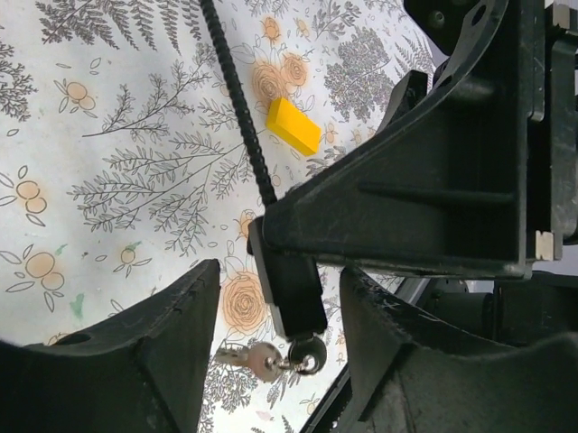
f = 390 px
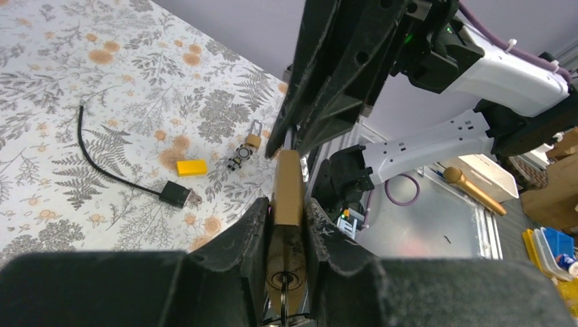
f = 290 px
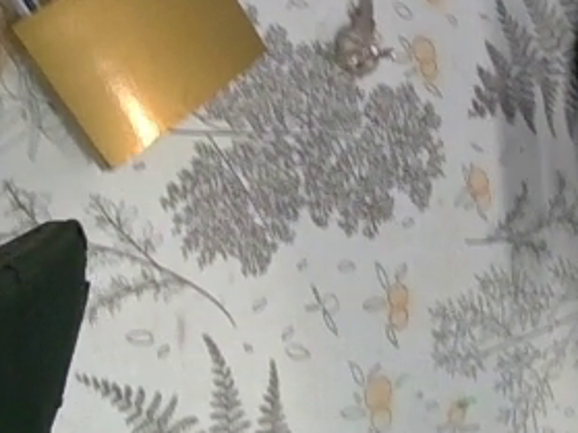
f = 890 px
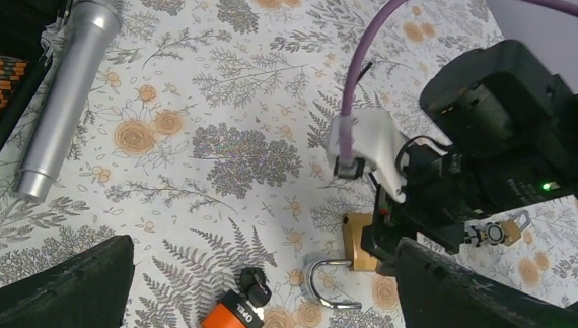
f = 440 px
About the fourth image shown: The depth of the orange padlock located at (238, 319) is 15 inches.
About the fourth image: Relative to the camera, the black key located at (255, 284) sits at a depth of 16 inches.
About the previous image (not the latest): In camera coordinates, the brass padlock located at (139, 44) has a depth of 10 inches.
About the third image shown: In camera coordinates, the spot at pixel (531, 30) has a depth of 15 inches.
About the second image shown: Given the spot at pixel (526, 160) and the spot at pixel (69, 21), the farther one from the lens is the spot at pixel (526, 160).
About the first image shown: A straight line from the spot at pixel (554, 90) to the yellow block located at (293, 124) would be 8 inches long.
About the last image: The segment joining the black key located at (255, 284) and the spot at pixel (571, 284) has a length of 21 inches.
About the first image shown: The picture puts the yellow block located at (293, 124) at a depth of 12 inches.
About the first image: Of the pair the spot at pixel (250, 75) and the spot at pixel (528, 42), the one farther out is the spot at pixel (250, 75).
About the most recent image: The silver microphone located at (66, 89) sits 15 inches from the camera.
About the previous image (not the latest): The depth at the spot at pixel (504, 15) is 14 inches.
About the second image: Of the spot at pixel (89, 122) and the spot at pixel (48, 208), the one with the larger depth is the spot at pixel (89, 122).
